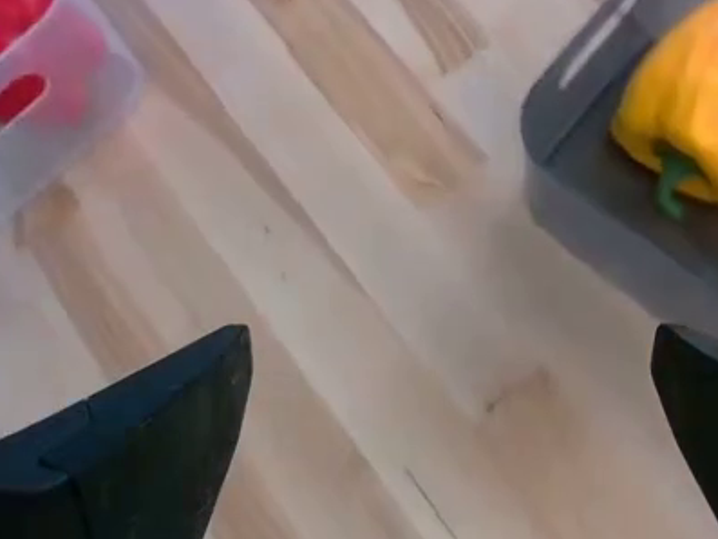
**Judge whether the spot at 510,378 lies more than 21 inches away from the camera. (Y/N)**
N.

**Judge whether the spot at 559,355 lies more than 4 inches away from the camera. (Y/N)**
Y.

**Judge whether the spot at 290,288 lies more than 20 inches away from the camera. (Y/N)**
N.

